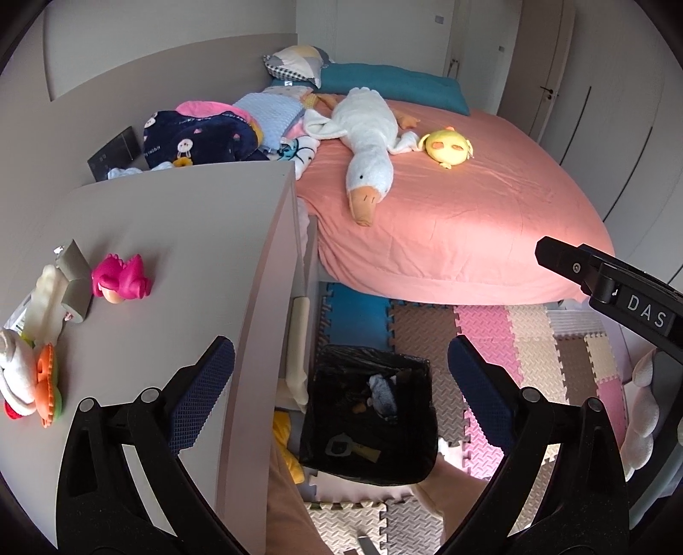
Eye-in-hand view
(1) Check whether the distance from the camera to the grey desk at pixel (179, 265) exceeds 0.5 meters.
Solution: no
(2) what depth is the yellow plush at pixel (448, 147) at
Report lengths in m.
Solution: 0.887 meters
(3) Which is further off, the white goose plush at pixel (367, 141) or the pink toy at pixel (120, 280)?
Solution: the white goose plush
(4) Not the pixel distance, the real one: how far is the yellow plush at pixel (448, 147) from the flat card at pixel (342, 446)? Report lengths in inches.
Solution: 44.1 inches
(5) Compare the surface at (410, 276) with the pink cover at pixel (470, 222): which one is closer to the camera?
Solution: the pink cover at pixel (470, 222)
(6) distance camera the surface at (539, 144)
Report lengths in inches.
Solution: 73.0 inches
